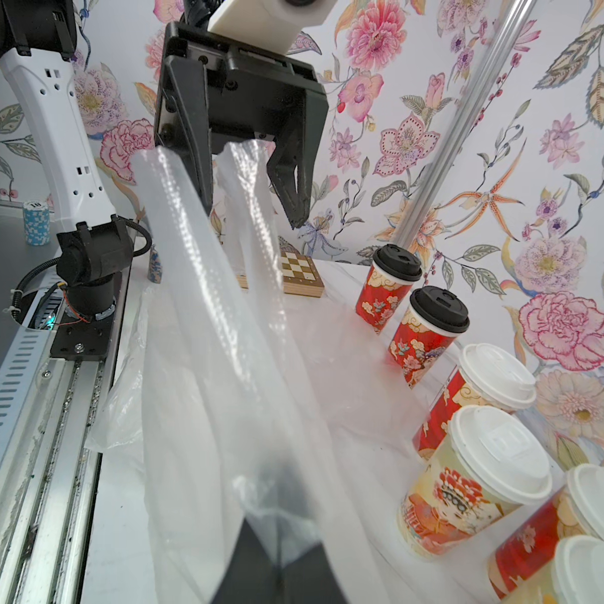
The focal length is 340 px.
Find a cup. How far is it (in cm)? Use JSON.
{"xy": [487, 470], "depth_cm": 29.6}
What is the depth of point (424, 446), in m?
0.48
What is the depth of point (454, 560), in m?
0.40
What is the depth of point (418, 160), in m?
0.89
